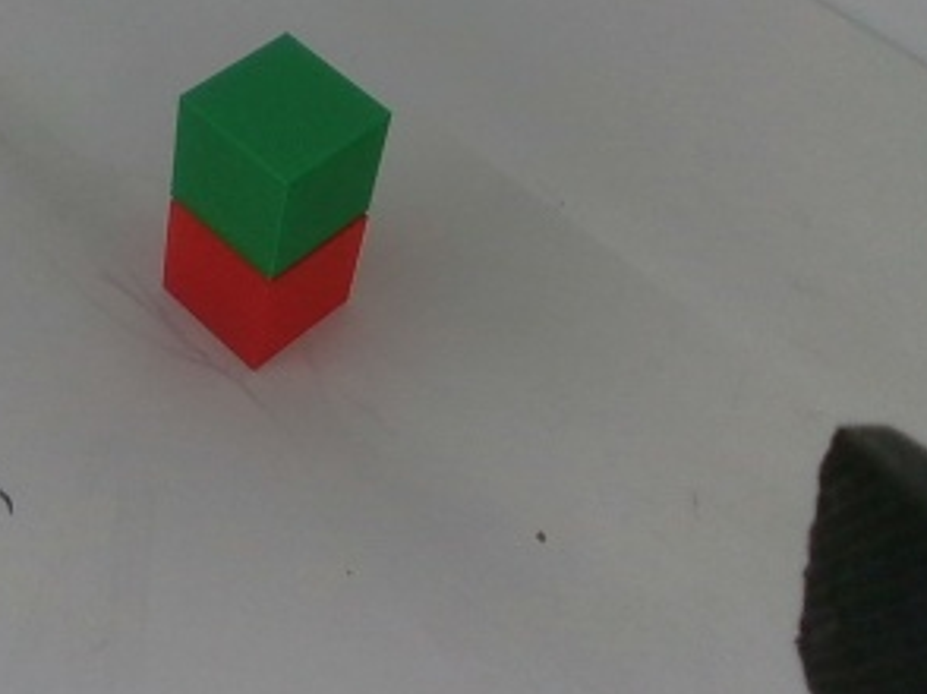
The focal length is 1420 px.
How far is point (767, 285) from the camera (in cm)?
57.2
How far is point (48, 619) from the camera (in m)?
0.438
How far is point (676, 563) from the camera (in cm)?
48.1
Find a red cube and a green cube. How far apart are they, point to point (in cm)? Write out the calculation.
Red cube: at (260, 310), depth ≈ 48.6 cm
Green cube: at (282, 124), depth ≈ 45.2 cm
Gap across the image ≈ 6.4 cm
Depth gap = 48.6 - 45.2 = 3.4 cm
Total distance = √(gap across the image² + depth gap²) = √(6.4² + 3.4²) = 7.2 cm
